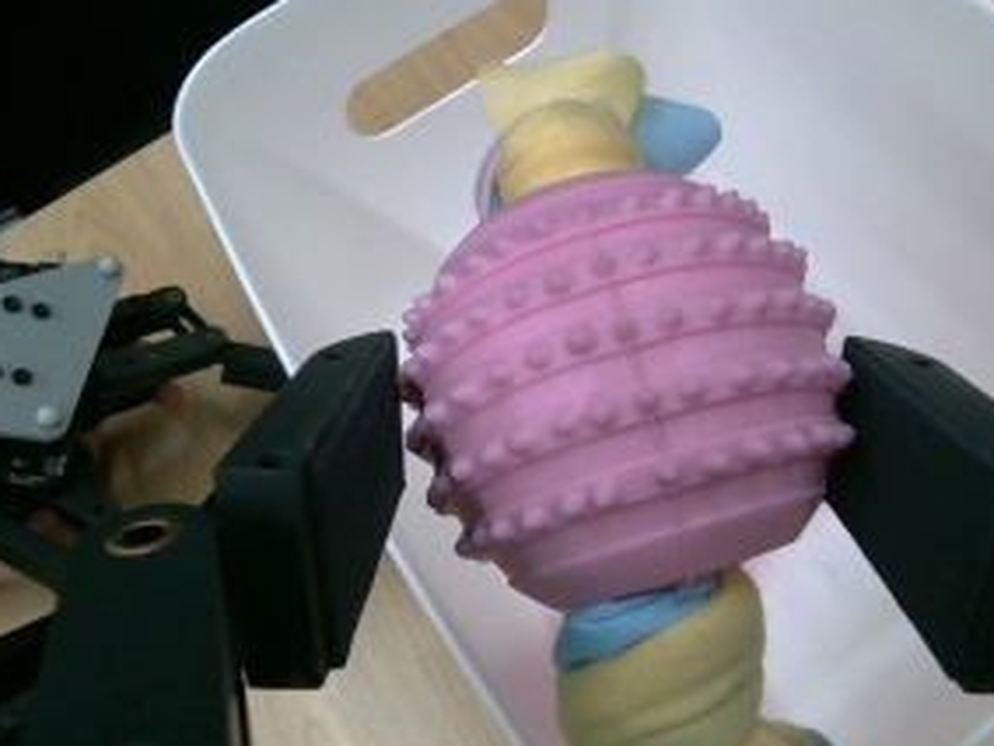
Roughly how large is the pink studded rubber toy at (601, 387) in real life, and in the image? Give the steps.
Physical span ~ 5.1 cm
Opposite edges: (412, 437), (828, 328)
Span in the image = sqrt((828 - 412)**2 + (437 - 328)**2) = 430 px
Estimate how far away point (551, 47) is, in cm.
28.7
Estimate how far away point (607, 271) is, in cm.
8.1
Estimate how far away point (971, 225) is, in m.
0.225
